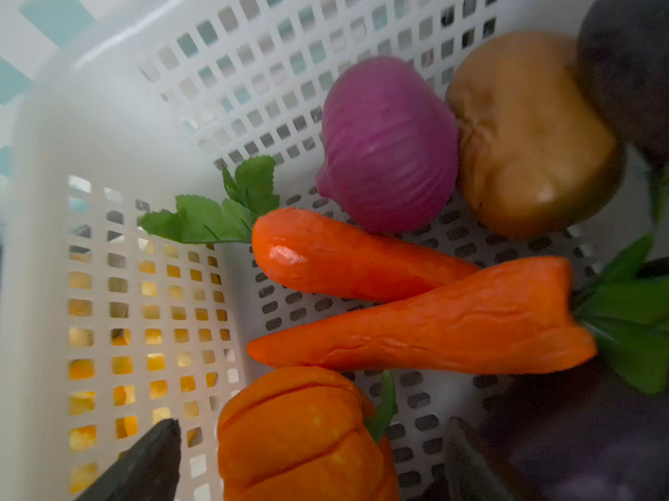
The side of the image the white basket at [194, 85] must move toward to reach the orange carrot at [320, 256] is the right.
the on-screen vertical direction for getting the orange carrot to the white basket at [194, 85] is up
